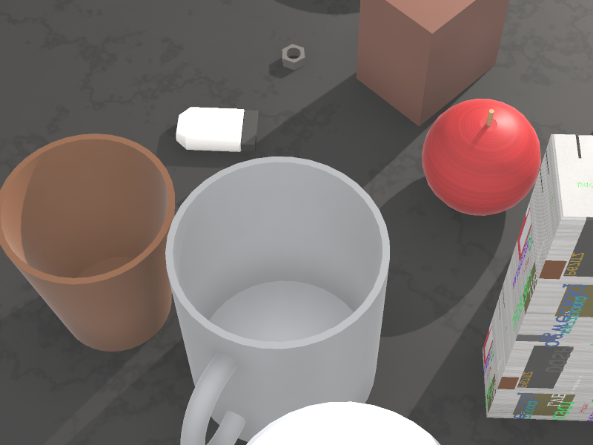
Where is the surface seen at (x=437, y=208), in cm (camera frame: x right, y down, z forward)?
(7.6, -0.7, 55.4)

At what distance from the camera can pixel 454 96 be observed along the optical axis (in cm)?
59.3

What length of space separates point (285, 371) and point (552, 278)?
0.364ft

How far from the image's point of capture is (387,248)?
416 mm

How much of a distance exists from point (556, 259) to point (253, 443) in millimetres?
126

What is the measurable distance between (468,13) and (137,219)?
7.93 inches

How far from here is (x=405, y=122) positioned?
58.6 cm

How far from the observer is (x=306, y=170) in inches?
17.40

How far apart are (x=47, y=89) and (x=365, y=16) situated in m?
0.192

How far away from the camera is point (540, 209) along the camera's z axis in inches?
14.86

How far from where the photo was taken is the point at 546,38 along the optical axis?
61.8 cm

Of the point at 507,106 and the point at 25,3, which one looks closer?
the point at 507,106

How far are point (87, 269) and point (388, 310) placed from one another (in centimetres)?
15.6

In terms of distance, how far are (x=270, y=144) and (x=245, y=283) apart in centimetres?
9.6

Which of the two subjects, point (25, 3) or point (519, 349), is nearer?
point (519, 349)

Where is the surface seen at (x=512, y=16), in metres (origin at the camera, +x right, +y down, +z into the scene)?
(0.132, -0.125, 0.628)

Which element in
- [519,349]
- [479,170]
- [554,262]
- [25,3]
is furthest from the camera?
[25,3]

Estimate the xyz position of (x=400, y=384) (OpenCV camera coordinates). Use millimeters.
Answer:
(50, 78, 499)

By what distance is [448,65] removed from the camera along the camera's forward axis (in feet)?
1.837

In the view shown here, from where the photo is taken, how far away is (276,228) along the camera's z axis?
484 mm

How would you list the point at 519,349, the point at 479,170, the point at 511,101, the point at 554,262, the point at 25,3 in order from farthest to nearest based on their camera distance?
the point at 25,3 > the point at 511,101 > the point at 479,170 > the point at 519,349 > the point at 554,262

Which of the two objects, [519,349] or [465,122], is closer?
[519,349]

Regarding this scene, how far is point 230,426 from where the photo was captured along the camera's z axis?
18.01 inches
